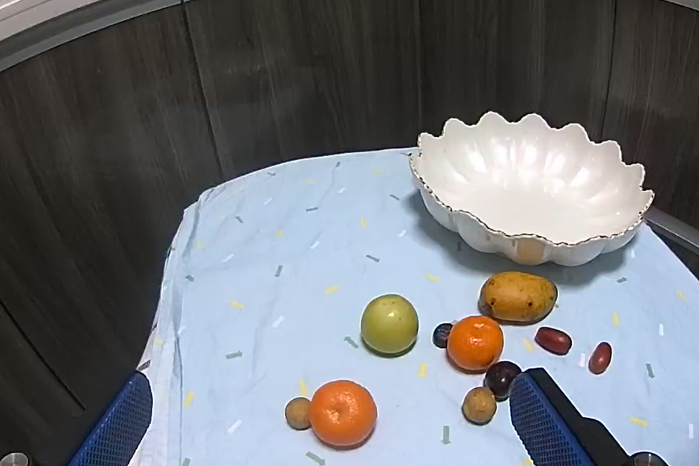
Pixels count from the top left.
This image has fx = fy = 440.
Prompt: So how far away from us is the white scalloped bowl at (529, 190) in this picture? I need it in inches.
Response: 20.6 in.

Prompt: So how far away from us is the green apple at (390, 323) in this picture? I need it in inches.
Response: 13.5 in.

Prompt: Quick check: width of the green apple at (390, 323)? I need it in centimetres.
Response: 4.6 cm.

